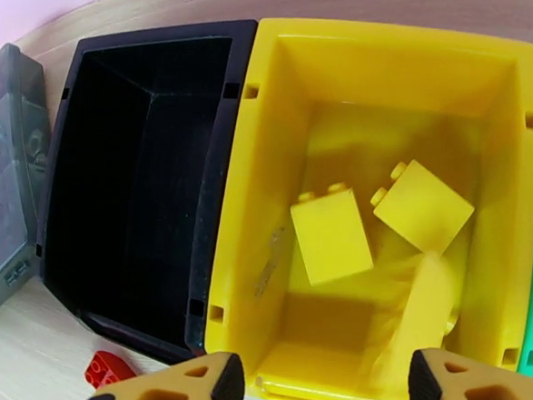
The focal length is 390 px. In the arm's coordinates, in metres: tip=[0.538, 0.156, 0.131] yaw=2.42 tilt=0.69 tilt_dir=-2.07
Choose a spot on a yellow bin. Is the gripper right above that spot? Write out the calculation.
Yellow bin: at (380, 65)
Where the gripper would land: (362, 308)
Gap right in the image ≈ 0.016 m
Gap up in the image ≈ 0.111 m
Image right, in the arm's axes = (cos(yaw), sin(yaw)) = (cos(2.42), sin(2.42)) = (-0.751, 0.661)
Image up, in the arm's axes = (-sin(yaw), cos(yaw)) = (-0.661, -0.751)
Move = gap right · image right + gap up · image up = 0.016 · (-0.751, 0.661) + 0.111 · (-0.661, -0.751) = (-0.085, -0.073) m
Goal = tip + move = (0.538, 0.156) + (-0.085, -0.073) = (0.453, 0.083) m
Length of the move = √((-0.085)² + (-0.073)²) = 0.112 m
Lined up (within 0.02 m)? 0.112 ≥ 0.02, so no
